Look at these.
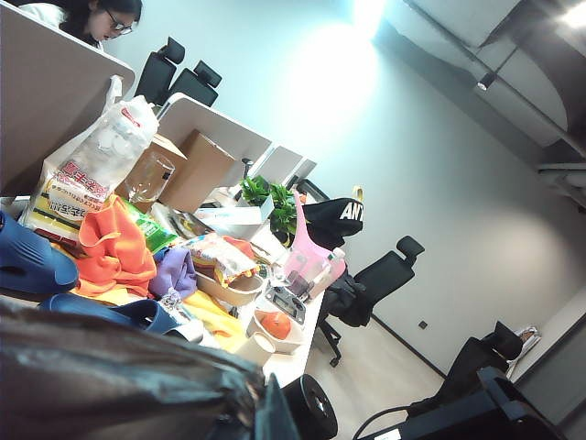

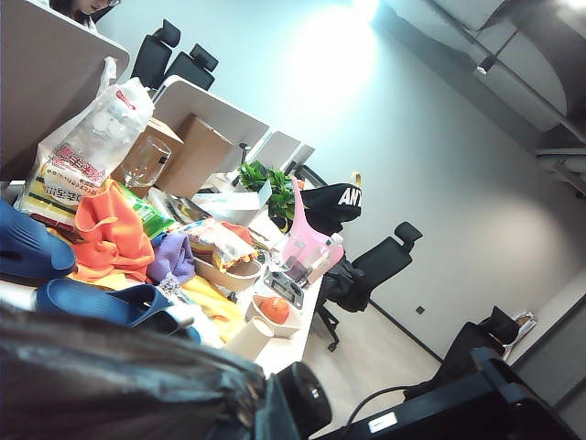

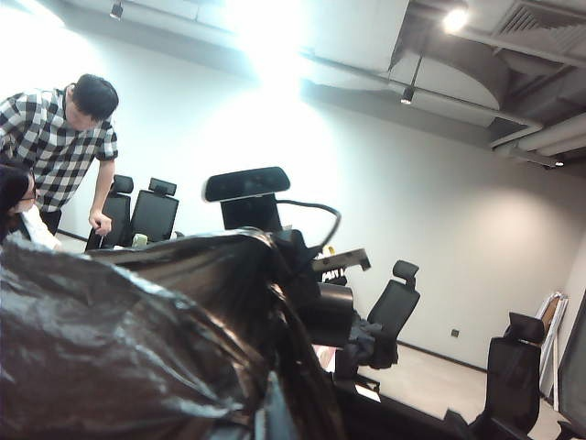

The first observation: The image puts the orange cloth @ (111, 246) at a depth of 0.77 metres.
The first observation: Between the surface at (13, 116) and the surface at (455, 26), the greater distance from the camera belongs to the surface at (455, 26).
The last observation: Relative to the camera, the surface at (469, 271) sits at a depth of 5.13 metres.
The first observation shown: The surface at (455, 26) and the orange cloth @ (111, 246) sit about 3.85 metres from each other.
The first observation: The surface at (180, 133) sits 1.20 metres from the camera.
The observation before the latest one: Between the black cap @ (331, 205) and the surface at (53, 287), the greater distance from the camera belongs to the black cap @ (331, 205).
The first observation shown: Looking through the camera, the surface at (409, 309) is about 5.19 metres away.
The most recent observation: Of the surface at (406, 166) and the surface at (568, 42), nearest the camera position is the surface at (568, 42).
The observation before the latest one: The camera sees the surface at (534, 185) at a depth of 4.98 metres.
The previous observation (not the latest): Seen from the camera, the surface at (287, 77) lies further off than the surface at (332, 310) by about 0.88 metres.
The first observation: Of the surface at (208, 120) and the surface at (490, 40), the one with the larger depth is the surface at (490, 40).
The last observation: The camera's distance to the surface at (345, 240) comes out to 5.17 metres.
